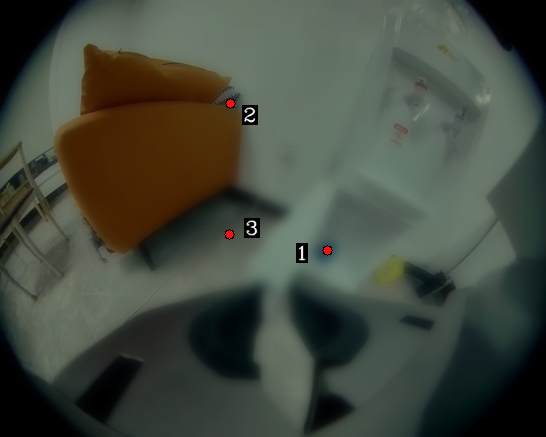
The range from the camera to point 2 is 47.9cm.
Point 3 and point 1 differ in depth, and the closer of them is point 1.
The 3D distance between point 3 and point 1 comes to 44.7cm.
